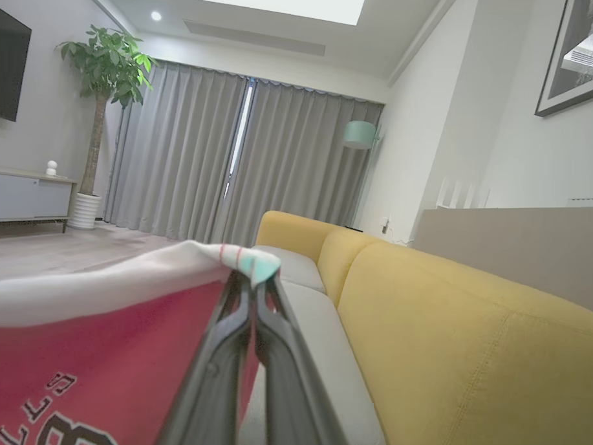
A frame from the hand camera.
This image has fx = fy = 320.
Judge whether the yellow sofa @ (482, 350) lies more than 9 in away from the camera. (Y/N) Y.
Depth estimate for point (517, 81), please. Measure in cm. Close to 177.2 cm.
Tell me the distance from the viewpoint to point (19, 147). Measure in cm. About 232.9 cm from the camera.
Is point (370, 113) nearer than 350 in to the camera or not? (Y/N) Y.
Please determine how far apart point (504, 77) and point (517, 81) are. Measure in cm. I'd say 7.1 cm.
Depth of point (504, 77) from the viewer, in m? 1.815 m.
